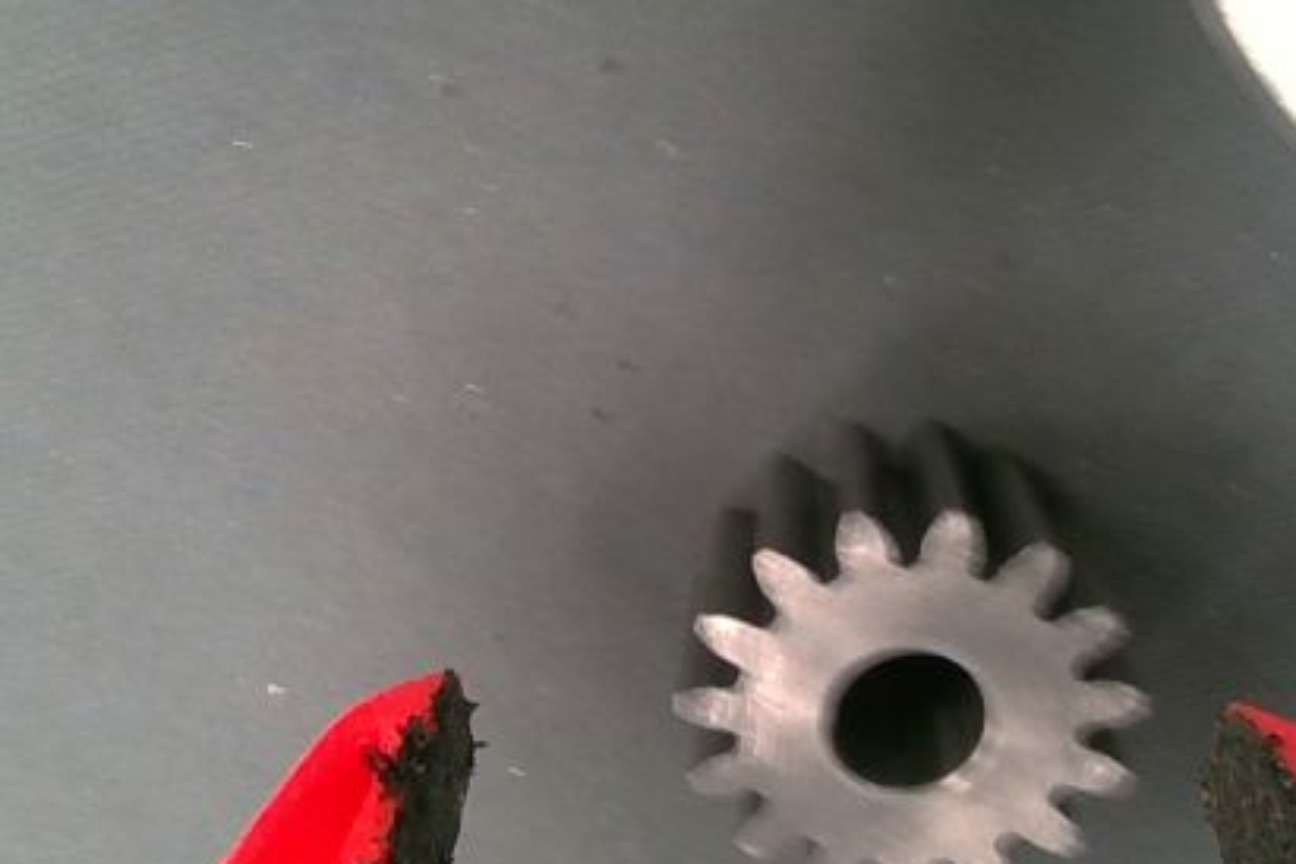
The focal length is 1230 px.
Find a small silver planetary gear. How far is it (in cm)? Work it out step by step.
Position in the image: (912, 711)
Endpoints: (740, 832), (1054, 600)
Span in the image = √((1054 - 740)² + (832 - 600)²) = 390 px
Physical span ≈ 3.6 cm
Distance from the camera = focal length · physical span / span in the image = 1230 · 3.6 / 390 = 11.4 cm
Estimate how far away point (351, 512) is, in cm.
13.2
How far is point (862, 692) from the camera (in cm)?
11.7
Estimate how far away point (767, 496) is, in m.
0.127
